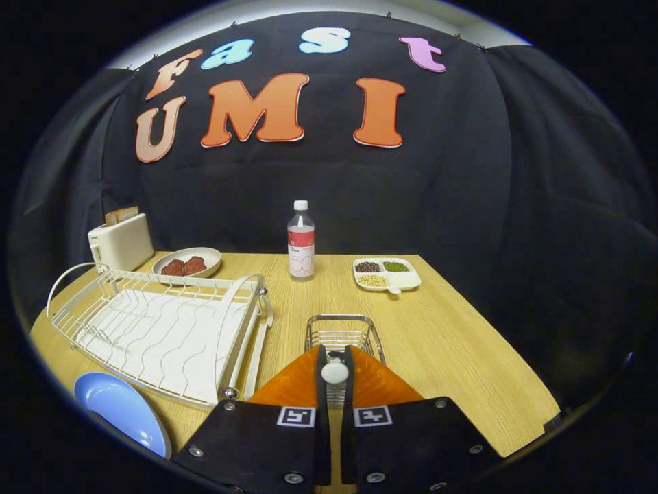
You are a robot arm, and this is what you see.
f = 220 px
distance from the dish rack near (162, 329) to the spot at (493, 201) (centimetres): 97.3
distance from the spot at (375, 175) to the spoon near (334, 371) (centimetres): 65.6
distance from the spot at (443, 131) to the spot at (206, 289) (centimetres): 86.6
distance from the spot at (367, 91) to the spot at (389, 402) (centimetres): 80.7
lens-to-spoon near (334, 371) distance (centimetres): 9.7
